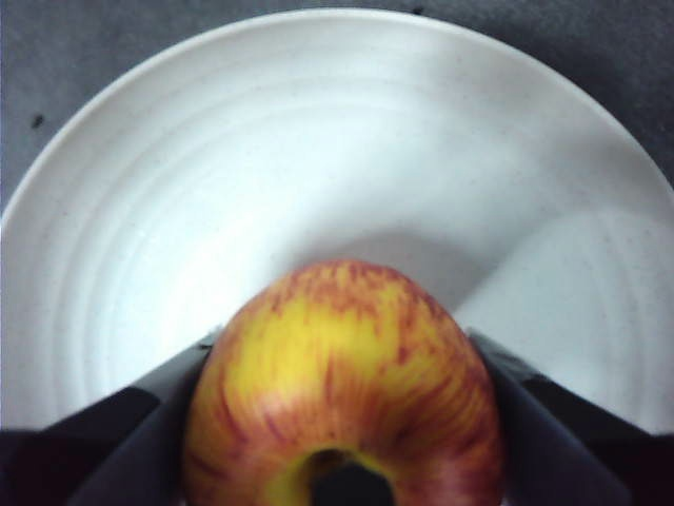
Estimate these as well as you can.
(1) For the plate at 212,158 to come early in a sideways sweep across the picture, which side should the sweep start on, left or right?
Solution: Left
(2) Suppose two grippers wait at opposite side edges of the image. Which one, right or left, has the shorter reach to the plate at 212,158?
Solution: Left
